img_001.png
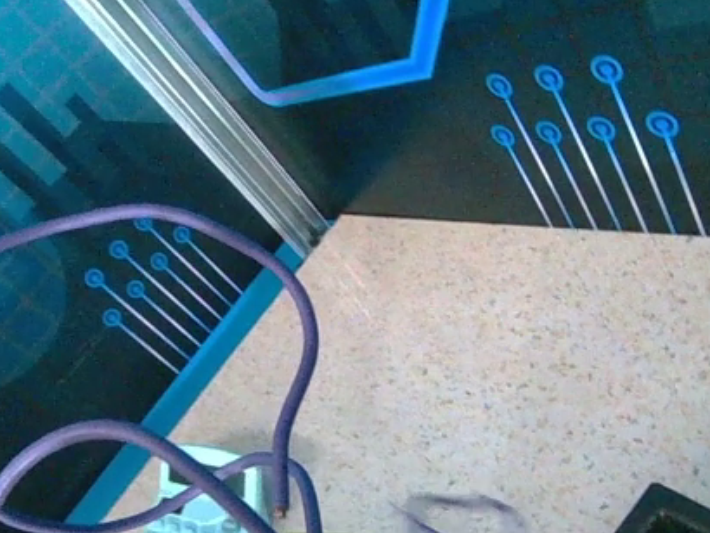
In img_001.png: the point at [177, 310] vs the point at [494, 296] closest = point at [494, 296]
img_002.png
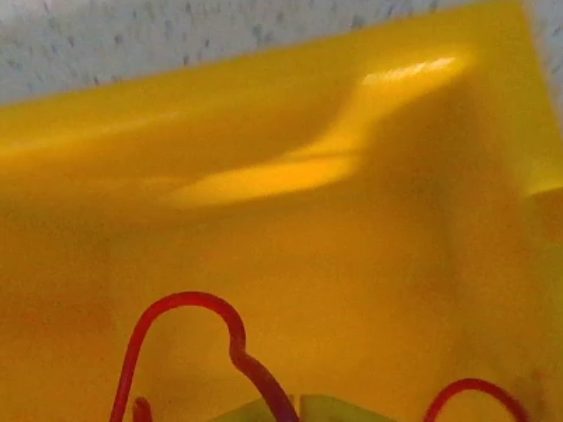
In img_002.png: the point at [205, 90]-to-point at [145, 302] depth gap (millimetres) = 68
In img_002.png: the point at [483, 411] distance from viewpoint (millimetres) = 139
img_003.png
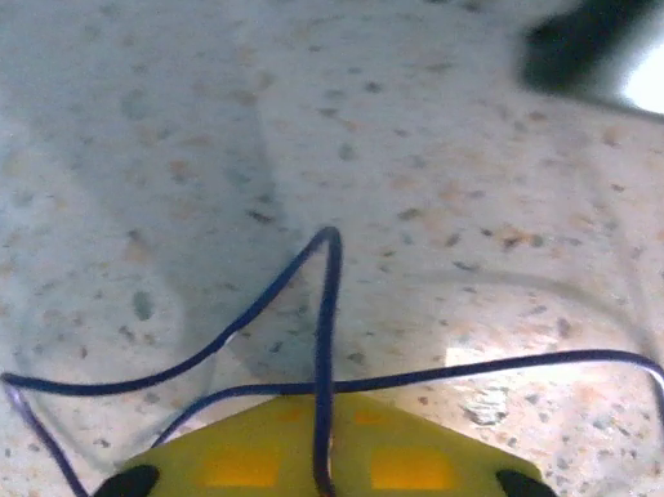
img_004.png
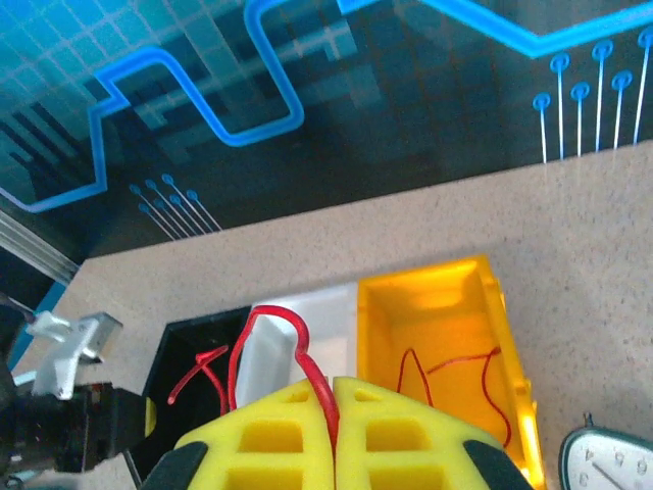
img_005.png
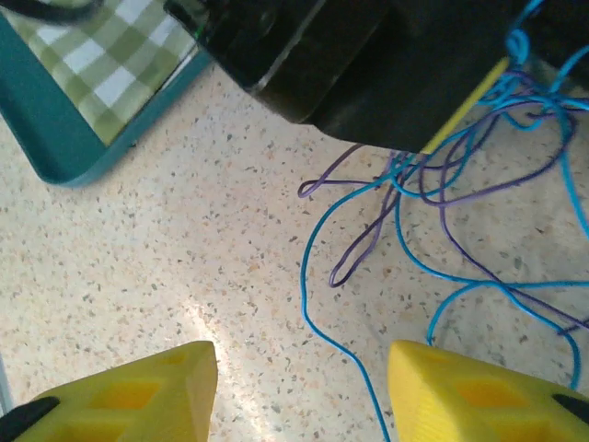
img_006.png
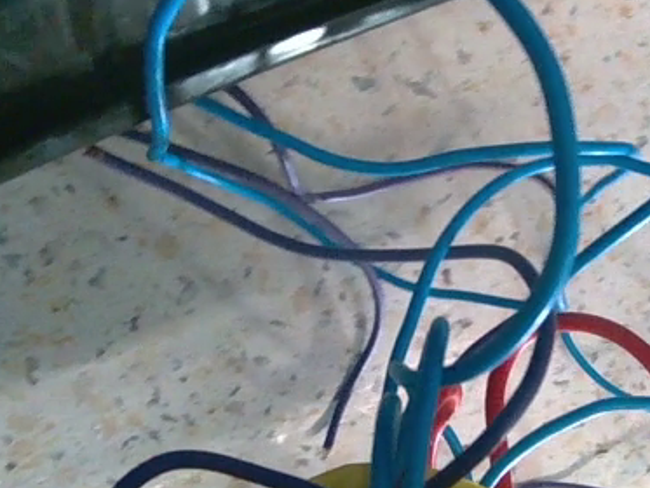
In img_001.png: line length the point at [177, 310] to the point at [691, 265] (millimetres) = 479
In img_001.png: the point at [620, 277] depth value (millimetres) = 439
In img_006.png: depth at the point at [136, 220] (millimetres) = 115
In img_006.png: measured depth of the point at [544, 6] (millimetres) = 132
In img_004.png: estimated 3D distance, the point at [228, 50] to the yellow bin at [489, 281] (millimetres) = 371
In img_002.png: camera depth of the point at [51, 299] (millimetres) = 134
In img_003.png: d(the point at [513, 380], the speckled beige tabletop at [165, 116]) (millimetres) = 73
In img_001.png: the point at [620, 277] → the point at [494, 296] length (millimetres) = 88
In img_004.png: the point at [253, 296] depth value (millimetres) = 554
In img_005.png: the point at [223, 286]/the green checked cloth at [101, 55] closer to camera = point at [223, 286]
